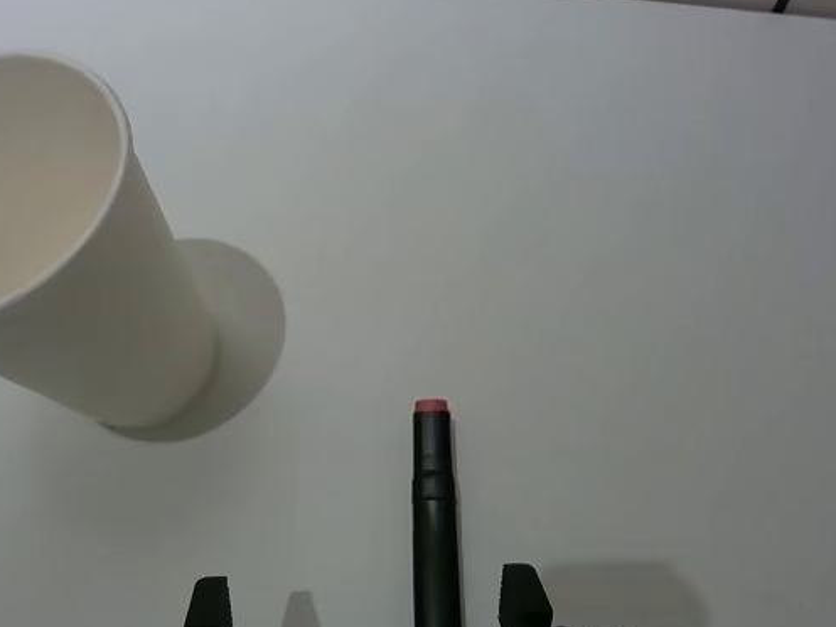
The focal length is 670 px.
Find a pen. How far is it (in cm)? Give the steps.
Location: (437, 550)
Endpoints: (414, 566), (461, 565)
Size in pixels = sqrt((461 - 414)^2 + (566 - 565)^2) = 47 px
Physical size ≈ 1.5 cm
Distance = focal length * physical size / size in pixels = 670 * 1.5 / 47 = 21.4 cm
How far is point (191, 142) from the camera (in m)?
0.314
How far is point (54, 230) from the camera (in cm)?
23.3
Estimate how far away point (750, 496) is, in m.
0.227
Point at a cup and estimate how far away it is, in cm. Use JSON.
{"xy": [19, 243], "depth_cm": 22.8}
